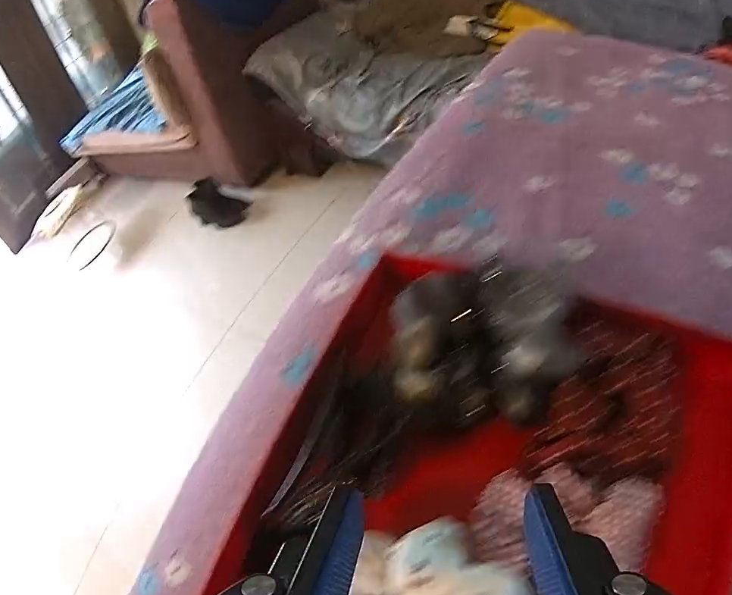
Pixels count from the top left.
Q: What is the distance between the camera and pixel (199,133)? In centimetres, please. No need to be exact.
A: 171 centimetres
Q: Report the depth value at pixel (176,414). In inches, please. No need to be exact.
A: 51 inches
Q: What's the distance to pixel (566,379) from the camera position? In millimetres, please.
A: 204 millimetres
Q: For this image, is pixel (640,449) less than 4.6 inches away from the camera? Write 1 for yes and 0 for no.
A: 0
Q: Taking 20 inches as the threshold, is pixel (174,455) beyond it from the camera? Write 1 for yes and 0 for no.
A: 1
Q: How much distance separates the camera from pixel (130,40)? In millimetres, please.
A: 2804 millimetres
